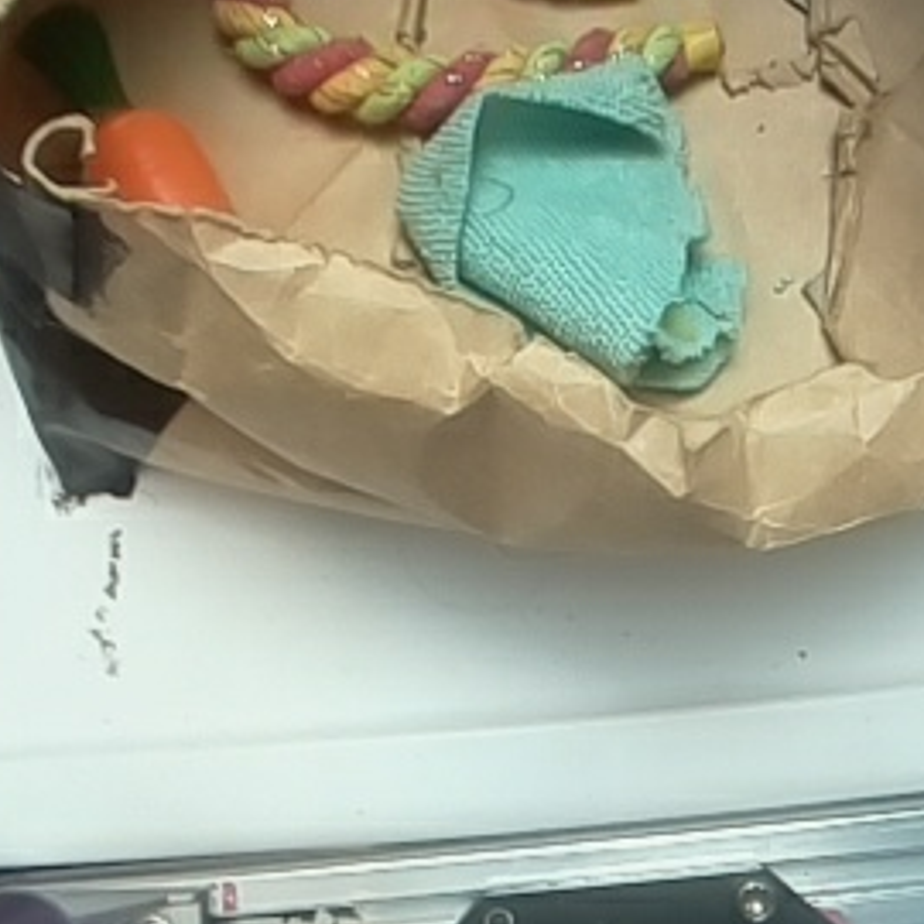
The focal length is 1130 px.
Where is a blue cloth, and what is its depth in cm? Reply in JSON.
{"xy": [552, 203], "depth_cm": 25.6}
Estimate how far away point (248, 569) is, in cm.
27.6
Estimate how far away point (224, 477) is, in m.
0.266
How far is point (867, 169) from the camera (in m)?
0.279
